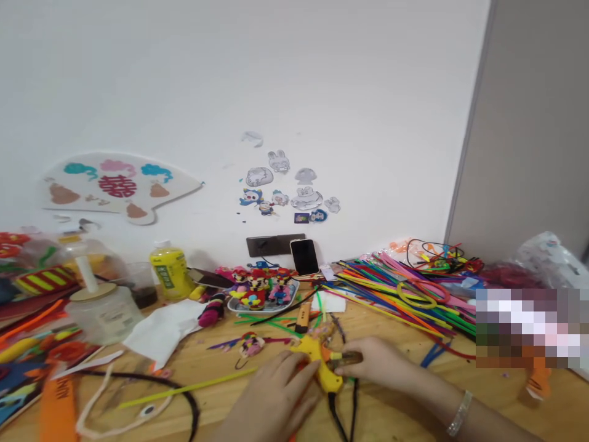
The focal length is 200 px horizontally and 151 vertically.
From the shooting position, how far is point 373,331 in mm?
370

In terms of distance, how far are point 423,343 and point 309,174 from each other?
563mm

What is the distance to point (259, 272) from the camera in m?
0.463

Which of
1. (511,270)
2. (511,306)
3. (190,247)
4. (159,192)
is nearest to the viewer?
(511,306)

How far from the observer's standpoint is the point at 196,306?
1.708 ft

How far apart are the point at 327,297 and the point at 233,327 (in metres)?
0.211

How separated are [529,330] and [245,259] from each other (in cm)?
70.8

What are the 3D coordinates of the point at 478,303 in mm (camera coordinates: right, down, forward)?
(418, 254, 368)

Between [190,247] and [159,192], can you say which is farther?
[190,247]

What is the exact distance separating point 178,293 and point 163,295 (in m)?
0.045

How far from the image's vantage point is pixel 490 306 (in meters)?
0.348

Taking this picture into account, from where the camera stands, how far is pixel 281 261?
68.1 cm

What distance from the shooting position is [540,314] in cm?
27.5

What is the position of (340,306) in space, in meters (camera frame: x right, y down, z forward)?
(0.109, 0.265, 0.445)

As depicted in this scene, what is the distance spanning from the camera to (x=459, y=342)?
0.305 meters

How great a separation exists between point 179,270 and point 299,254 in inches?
11.85

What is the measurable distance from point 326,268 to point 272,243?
199mm

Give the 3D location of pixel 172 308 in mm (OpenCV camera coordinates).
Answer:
(-263, 262, 520)

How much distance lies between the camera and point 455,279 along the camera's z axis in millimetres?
438

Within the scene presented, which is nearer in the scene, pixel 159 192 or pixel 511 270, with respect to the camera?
pixel 511 270

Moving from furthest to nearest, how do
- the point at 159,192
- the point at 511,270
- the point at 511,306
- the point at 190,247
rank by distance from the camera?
the point at 190,247, the point at 159,192, the point at 511,270, the point at 511,306

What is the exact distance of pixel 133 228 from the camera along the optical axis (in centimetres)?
61.7
